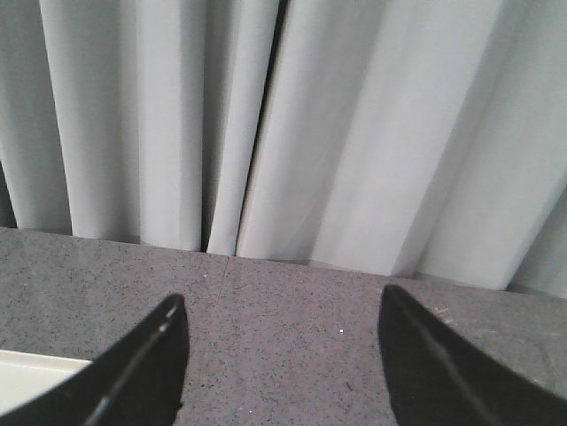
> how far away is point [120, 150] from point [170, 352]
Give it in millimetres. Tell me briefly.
Looks like 556 mm.
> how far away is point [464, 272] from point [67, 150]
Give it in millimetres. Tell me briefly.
Looks like 588 mm.
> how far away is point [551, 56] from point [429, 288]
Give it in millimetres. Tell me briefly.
Looks like 337 mm.
